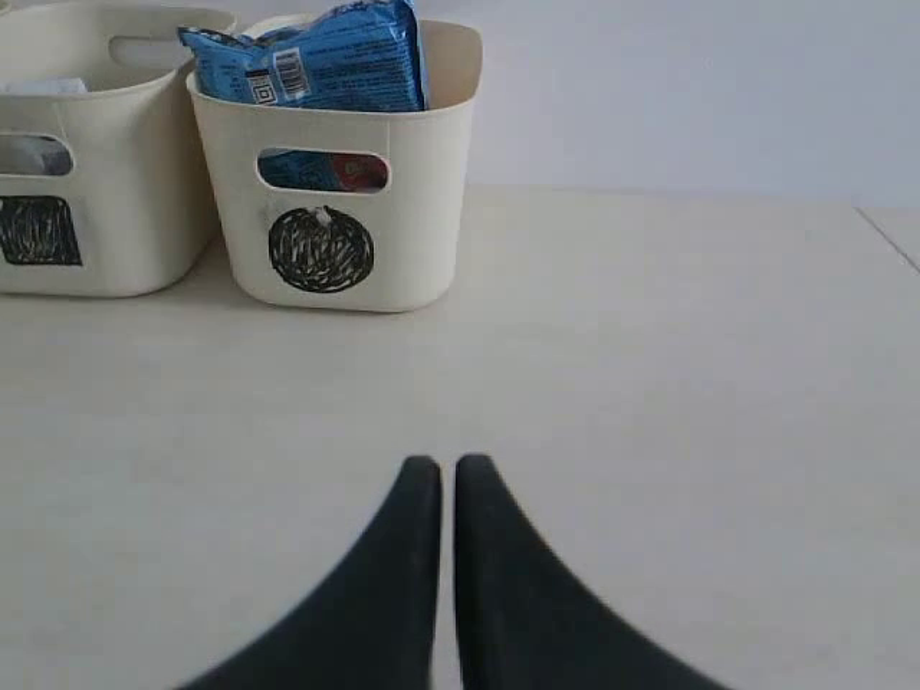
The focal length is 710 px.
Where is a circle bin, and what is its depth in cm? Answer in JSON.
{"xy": [394, 236], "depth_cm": 44.0}
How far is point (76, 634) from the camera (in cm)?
28.5
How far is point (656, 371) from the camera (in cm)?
44.1
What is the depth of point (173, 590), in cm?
30.3
